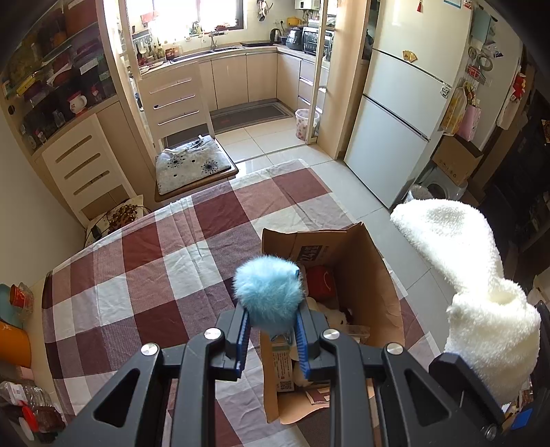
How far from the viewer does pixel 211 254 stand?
1.466 feet

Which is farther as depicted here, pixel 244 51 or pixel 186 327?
pixel 244 51

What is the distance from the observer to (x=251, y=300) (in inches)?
4.13

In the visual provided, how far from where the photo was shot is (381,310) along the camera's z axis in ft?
0.818

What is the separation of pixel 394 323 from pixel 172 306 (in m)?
0.391

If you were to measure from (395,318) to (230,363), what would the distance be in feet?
0.764

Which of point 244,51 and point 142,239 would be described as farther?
point 244,51

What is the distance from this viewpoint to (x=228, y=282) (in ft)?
1.334

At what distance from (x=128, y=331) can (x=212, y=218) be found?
13.36 inches

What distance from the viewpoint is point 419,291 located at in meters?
1.105

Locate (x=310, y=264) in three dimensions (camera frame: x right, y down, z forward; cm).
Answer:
(7.0, 5.6, 35.2)

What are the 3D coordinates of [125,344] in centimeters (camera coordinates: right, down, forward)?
(-30.3, 23.8, 32.4)

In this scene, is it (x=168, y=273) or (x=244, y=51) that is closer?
(x=168, y=273)

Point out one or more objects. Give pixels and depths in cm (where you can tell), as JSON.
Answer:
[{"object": "grey cushion", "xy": [193, 165]}, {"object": "white fridge", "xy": [395, 131]}, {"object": "red cup", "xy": [21, 296]}, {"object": "open cardboard box", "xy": [375, 272], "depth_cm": 26.5}, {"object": "fluffy blue pom-pom", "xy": [269, 291]}, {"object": "checked tablecloth", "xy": [144, 261], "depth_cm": 44.2}]

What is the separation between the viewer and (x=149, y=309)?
37.4 cm

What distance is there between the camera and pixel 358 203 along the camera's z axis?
1.490 metres

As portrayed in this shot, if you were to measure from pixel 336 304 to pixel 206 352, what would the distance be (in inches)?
13.31

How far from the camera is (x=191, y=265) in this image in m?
0.433
